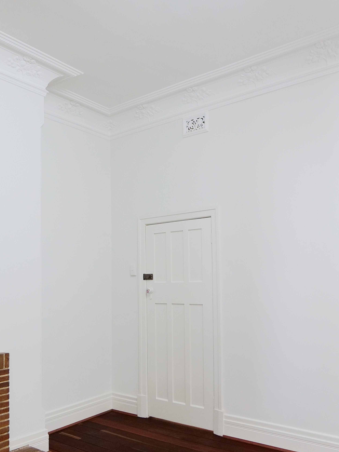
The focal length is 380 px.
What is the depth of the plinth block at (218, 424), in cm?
356.2
